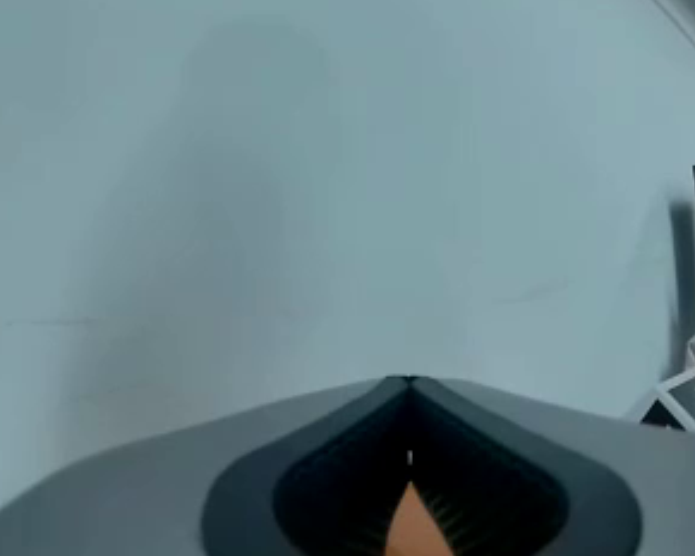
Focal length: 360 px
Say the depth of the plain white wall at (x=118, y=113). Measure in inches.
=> 13 in
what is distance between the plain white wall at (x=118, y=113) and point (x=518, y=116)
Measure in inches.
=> 24 in
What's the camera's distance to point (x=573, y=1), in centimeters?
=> 66 cm
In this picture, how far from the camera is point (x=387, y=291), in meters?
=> 0.47 m
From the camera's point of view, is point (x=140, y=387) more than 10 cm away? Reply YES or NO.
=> YES
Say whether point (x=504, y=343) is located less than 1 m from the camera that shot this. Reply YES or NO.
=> YES
